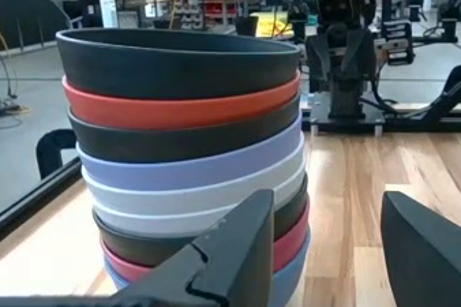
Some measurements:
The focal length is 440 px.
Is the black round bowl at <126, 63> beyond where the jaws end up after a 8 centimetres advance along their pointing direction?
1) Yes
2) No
1) Yes
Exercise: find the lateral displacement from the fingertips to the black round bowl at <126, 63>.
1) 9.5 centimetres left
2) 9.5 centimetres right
1) 9.5 centimetres left
